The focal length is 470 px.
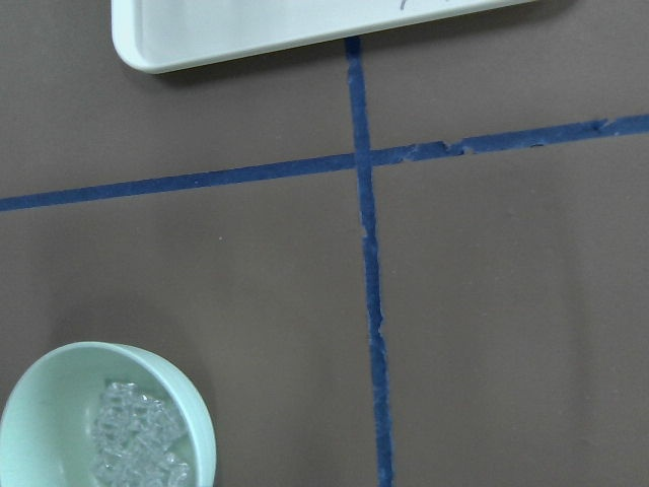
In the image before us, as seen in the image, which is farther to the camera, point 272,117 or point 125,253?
point 125,253

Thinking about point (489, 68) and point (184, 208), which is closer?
point (489, 68)

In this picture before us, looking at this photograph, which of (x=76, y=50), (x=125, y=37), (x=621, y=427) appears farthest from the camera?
(x=76, y=50)

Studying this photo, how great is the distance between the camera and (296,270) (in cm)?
29.6

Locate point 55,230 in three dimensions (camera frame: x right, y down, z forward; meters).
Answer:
(-0.200, -0.008, 0.346)

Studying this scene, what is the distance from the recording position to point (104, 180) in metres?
0.34

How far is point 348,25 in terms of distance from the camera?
0.943 feet

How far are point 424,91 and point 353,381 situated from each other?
0.18 metres

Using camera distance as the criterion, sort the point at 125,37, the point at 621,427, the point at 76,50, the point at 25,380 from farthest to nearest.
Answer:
the point at 76,50, the point at 125,37, the point at 25,380, the point at 621,427

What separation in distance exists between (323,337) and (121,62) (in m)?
0.24

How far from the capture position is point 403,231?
0.917 ft

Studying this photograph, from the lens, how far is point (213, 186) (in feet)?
1.03

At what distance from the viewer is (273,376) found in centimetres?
29.6

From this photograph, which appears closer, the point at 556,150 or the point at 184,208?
the point at 556,150

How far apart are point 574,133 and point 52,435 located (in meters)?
0.37

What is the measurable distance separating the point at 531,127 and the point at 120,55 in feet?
0.89

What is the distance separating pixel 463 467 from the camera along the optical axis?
264 mm

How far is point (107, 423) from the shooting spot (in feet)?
1.02

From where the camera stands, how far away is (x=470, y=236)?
27.0cm

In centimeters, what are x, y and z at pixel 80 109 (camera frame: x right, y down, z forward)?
(-18.1, -9.8, 34.5)

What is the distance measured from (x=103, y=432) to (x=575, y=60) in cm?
36.9

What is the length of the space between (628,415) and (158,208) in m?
0.31

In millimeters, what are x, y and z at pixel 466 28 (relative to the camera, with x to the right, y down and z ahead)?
(83, -126, 276)
